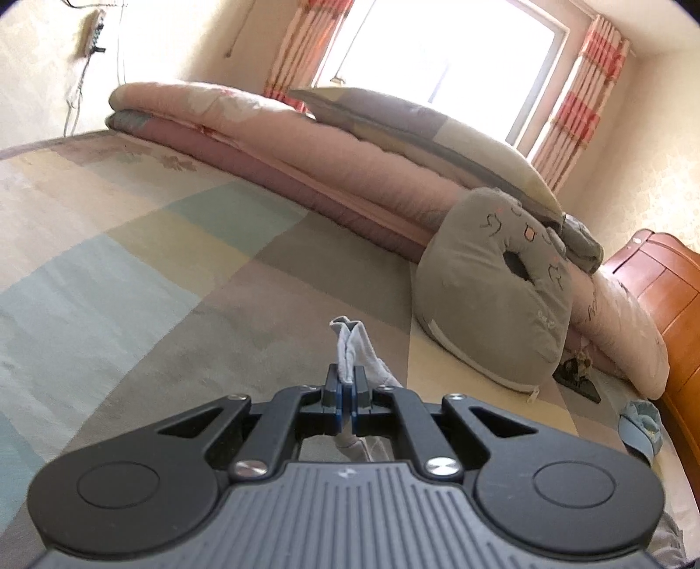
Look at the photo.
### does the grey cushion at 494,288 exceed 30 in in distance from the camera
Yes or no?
no

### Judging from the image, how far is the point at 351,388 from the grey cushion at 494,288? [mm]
404 mm

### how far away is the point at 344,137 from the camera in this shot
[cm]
61.7 cm

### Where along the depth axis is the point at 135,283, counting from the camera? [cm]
28.8 cm

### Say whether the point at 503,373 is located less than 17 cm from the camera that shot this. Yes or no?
no

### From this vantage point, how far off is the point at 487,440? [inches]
2.5 in

